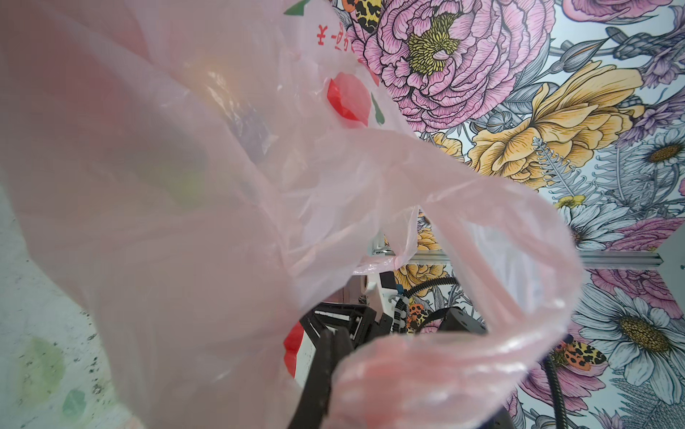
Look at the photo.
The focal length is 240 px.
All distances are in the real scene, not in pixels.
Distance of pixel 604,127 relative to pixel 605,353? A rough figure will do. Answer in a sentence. Measured in 3D, the distance from pixel 605,353 to pixel 604,127 is 61 cm.
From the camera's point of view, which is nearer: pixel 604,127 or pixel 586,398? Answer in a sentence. Of pixel 604,127 and pixel 586,398, the camera is closer to pixel 604,127.
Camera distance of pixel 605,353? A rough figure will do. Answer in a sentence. In this image, the depth of pixel 605,353 is roughly 73 cm.
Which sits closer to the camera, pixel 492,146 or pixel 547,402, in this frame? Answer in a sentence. Depth-wise, of pixel 492,146 and pixel 547,402, the nearer is pixel 492,146.
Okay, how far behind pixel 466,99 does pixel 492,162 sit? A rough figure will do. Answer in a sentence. The range offset of pixel 492,162 beyond pixel 466,99 is 11 cm.
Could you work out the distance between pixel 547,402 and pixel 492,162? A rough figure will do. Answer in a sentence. The distance of pixel 547,402 from pixel 492,162 is about 65 cm.
